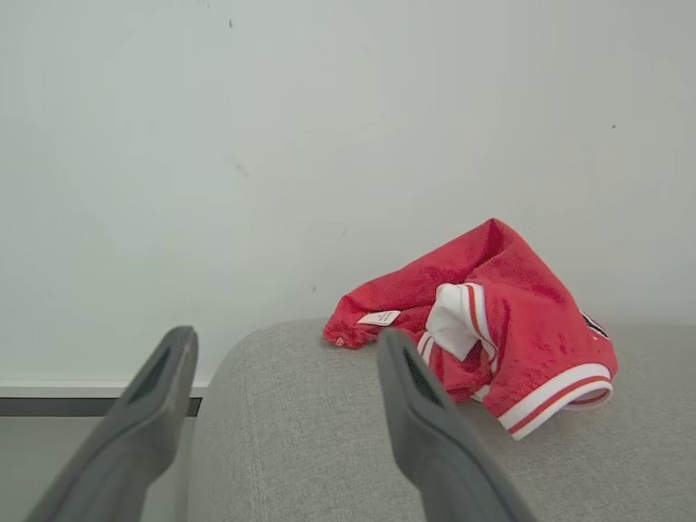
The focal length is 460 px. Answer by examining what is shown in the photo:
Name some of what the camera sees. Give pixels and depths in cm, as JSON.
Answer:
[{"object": "seat", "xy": [680, 483], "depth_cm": 28.5}]

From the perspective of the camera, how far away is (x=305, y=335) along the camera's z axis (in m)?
0.417

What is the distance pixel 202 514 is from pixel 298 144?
45.5 centimetres

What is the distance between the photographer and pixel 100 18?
1.648 ft

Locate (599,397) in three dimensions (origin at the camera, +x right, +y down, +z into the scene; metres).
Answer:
(0.155, 0.085, 0.292)

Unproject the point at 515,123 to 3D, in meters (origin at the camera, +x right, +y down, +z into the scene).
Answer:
(0.224, -0.185, 0.673)

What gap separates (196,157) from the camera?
583mm

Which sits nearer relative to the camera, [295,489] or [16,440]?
[295,489]

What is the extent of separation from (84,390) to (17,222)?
0.274m

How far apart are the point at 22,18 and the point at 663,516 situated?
2.327 ft

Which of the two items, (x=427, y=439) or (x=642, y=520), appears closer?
(x=427, y=439)

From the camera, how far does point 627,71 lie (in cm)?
68.3

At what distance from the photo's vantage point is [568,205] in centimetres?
74.6

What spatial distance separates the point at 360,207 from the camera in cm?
66.6

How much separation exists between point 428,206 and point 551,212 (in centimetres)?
20.0

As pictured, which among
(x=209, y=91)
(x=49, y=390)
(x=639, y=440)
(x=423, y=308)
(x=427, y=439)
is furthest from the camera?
(x=49, y=390)

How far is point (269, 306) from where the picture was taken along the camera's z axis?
0.693m

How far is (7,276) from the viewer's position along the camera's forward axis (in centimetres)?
57.5
